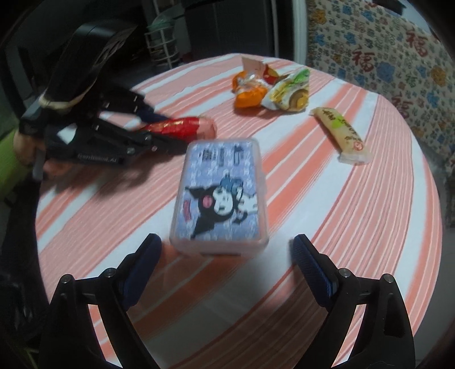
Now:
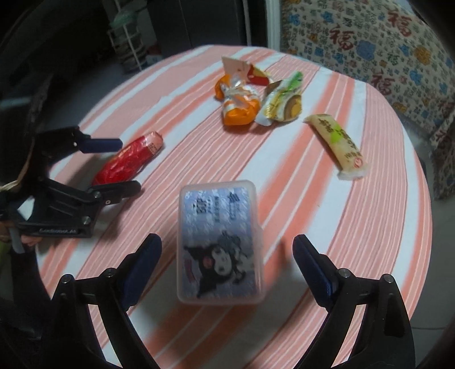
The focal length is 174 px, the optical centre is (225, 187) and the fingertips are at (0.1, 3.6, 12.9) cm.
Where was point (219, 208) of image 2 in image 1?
[224, 156]
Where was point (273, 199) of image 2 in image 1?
[272, 164]
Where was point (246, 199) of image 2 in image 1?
[250, 150]
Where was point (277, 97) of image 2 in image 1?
[283, 86]
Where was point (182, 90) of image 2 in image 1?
[205, 84]
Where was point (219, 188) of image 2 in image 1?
[226, 142]
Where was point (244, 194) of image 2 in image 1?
[248, 146]
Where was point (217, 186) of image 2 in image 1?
[224, 141]
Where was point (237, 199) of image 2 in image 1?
[242, 149]
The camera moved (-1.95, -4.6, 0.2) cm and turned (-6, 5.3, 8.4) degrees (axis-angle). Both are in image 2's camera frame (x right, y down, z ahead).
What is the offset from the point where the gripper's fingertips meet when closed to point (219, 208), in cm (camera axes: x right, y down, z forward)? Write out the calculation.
Same point in image 1: (224, 156)
Lens distortion: small
Without the rotation = (224, 156) rotated by (6, -5.3, -8.4) degrees = (202, 138)
Parallax in y = 138 − 208 = -70 px
Pixels from centre = 138 − 187 = -49 px
Depth = (focal length × move down − pixels from centre × move ahead) / parallax = (174 × (-4.6) − (-49) × 0.2) / (-70) = (-800.4 − (-9.8)) / (-70) = -790.6 / (-70) = 11.3 cm
Right of the camera = (x − centre x) × depth / focal length = (219 − 225) × 11.3 / 174 = -0.4 cm
Down from the camera = (y − centre y) × depth / focal length = (208 − 187) × 11.3 / 174 = 1.4 cm
Offset = (right, down, depth) − fingertips = (-0.4, 1.4, 11.3) − (0.1, 3.6, 12.9) = (-0.5, -2.2, -1.6) cm
Would closing now pinch that exact spot? no
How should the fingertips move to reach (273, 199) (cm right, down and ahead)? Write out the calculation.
Same point in image 1: (272, 164)
Lens distortion: small
Without the rotation = (272, 164) rotated by (6, -5.3, -8.4) degrees = (251, 140)
Parallax in y = 140 − 199 = -59 px
Pixels from centre = 140 − 187 = -47 px
Depth = (focal length × move down − pixels from centre × move ahead) / parallax = (174 × (-4.6) − (-47) × 0.2) / (-59) = (-800.4 − (-9.4)) / (-59) = -791 / (-59) = 13.4 cm
Right of the camera = (x − centre x) × depth / focal length = (273 − 225) × 13.4 / 174 = 3.7 cm
Down from the camera = (y − centre y) × depth / focal length = (199 − 187) × 13.4 / 174 = 0.9 cm
Offset = (right, down, depth) − fingertips = (3.7, 0.9, 13.4) − (0.1, 3.6, 12.9) = (3.6, -2.7, 0.5) cm
Would closing now pinch that exact spot? no
